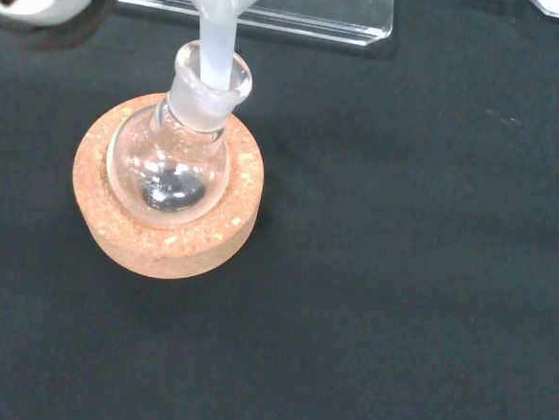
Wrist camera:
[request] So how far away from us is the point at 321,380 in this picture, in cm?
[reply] ~24.3 centimetres
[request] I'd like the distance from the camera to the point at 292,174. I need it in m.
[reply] ~0.282 metres
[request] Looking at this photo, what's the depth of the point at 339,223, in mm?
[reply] ~275 millimetres
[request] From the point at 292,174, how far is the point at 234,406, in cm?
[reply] ~11.0 centimetres
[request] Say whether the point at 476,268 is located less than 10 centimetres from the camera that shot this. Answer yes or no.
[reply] no
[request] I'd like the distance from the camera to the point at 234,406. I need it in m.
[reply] ~0.234 metres
